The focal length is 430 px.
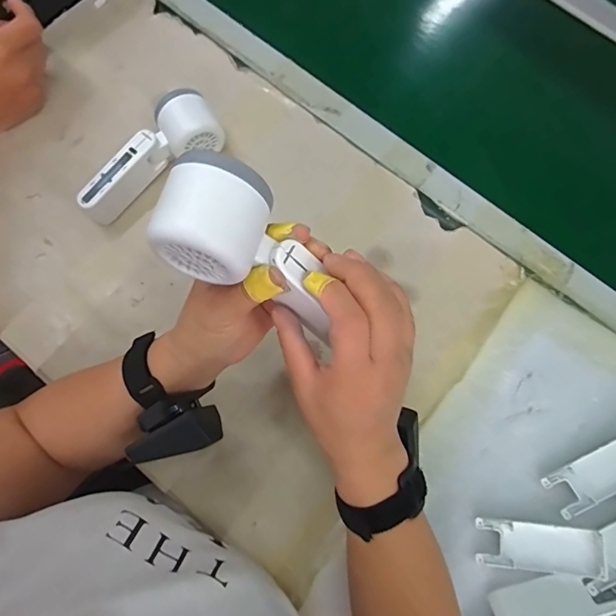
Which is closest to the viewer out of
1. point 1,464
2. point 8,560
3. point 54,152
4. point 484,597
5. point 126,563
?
point 8,560

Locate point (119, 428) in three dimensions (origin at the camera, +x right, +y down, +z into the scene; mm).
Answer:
(-148, 95, 337)

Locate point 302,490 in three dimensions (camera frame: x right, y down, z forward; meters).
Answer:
(-0.005, 0.171, 0.394)

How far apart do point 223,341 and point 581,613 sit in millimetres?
364

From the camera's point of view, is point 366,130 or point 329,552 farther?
point 366,130

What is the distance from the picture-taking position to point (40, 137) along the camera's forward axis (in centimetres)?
50.7

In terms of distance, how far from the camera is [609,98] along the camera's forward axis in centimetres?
56.1

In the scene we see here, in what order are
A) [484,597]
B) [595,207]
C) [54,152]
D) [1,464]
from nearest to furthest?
[1,464]
[484,597]
[54,152]
[595,207]

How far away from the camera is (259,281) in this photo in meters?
0.261

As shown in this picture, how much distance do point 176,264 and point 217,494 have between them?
0.797 feet

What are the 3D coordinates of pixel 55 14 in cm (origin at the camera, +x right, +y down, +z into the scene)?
(-29.9, -34.6, 54.4)

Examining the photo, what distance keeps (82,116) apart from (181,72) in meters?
0.125

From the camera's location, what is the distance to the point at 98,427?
1.119 feet

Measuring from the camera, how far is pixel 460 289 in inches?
17.85

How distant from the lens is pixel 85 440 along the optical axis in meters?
0.343

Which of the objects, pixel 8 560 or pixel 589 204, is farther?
pixel 589 204

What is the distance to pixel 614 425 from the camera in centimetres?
39.7

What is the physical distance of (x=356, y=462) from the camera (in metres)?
0.282

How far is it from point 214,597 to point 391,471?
0.137m

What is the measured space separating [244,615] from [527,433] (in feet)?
0.987

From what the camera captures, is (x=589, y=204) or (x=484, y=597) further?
(x=589, y=204)

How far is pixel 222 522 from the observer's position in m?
0.386

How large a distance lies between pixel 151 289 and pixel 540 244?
1.365 feet
